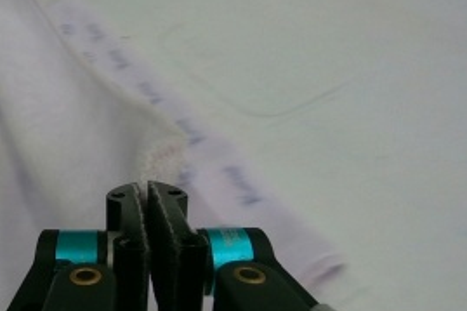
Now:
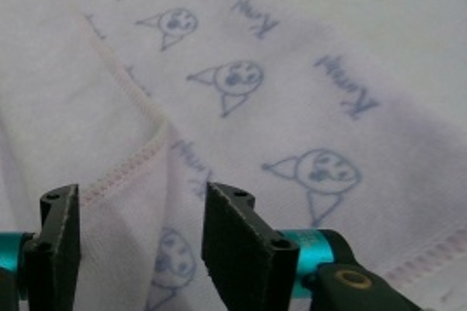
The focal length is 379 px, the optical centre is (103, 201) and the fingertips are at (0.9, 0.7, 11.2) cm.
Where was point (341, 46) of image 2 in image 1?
[241, 160]
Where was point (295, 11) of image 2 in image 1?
[215, 131]
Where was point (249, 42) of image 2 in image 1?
[185, 148]
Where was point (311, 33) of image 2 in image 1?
[224, 148]
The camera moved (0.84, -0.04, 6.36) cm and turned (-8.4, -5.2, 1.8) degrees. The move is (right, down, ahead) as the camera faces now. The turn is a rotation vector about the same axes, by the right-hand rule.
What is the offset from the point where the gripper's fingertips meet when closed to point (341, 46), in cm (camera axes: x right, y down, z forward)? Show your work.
In image 1: (241, 160)
Lens distortion: small
With the camera's turn undone = (241, 160) rotated by (8.4, 5.2, -1.8) degrees = (284, 94)
Parallax in x = 284 - 341 = -57 px
Pixels from centre = 284 - 103 = 181 px
Depth = (focal length * move right - pixels from centre * move ahead) / parallax = (379 * 0.84 - 181 * 6.36) / (-57) = (318.36 - 1151.16) / (-57) = -832.8 / (-57) = 14.6 cm
Right of the camera = (x - centre x) * depth / focal length = (341 - 103) * 14.6 / 379 = 9.2 cm
Down from the camera = (y - centre y) * depth / focal length = (46 - 201) * 14.6 / 379 = -6.0 cm
From the fingertips = (right, down, depth) - fingertips = (9.2, -6.0, 14.6) - (0.9, 0.7, 11.2) = (8.3, -6.7, 3.4) cm
Would closing now pinch that exact spot? no
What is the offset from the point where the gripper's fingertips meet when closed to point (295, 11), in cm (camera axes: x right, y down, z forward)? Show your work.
In image 1: (215, 131)
Lens distortion: small
With the camera's turn undone = (215, 131) rotated by (8.4, 5.2, -1.8) degrees = (256, 64)
Parallax in y = 64 - 11 = 53 px
Pixels from centre = 64 - 201 = -137 px
Depth = (focal length * move down - pixels from centre * move ahead) / parallax = (379 * (-0.04) - (-137) * 6.36) / 53 = (-15.16 - (-871.32)) / 53 = 856.16 / 53 = 16.2 cm
Right of the camera = (x - centre x) * depth / focal length = (295 - 103) * 16.2 / 379 = 8.2 cm
Down from the camera = (y - centre y) * depth / focal length = (11 - 201) * 16.2 / 379 = -8.1 cm
From the fingertips = (right, down, depth) - fingertips = (8.2, -8.1, 16.2) - (0.9, 0.7, 11.2) = (7.3, -8.8, 5.0) cm
Would closing now pinch that exact spot? no
